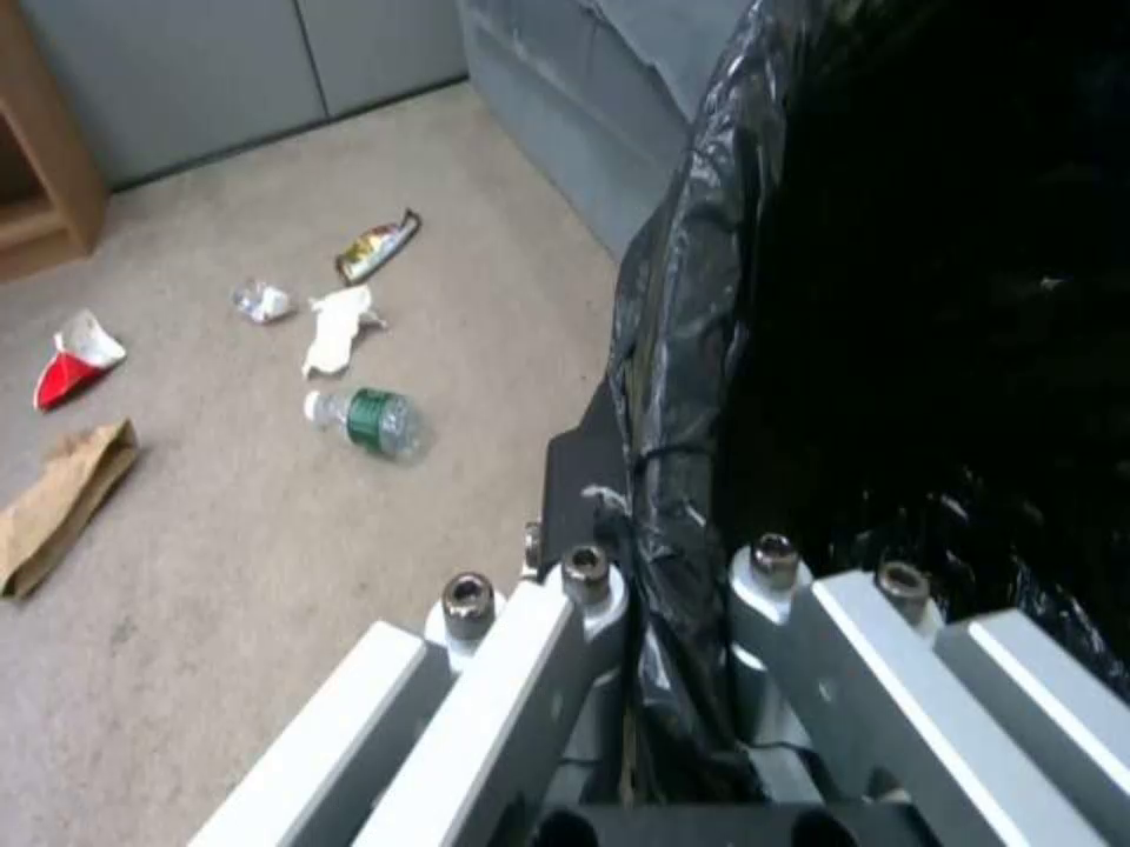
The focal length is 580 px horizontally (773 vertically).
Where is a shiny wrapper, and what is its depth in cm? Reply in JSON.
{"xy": [376, 246], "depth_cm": 106.0}
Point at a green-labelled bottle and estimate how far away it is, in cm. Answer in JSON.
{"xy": [366, 421], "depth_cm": 70.8}
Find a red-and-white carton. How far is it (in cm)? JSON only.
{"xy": [73, 359], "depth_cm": 91.8}
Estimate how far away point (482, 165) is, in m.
1.259
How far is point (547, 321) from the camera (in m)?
0.874
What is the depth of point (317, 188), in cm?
129.8
